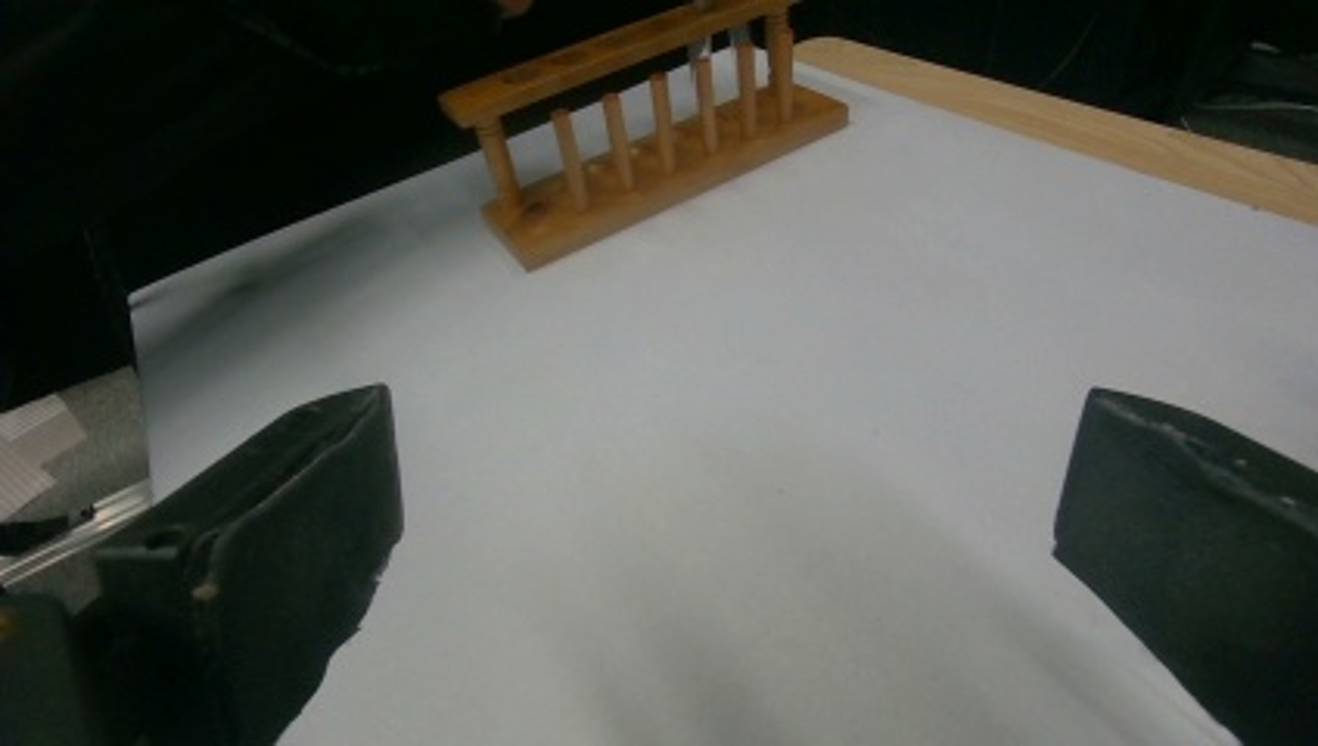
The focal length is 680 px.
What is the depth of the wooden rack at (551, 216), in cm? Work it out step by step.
Actual size ≈ 21.1 cm
Edges: (492, 180), (792, 42)
Size in pixels = √((792 - 492)² + (180 - 42)²) = 330 px
Distance from the camera = focal length × actual size / size in pixels = 680 × 21.1 / 330 = 43.5 cm
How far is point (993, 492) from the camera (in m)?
0.240
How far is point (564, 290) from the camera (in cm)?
36.6
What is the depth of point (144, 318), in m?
0.408
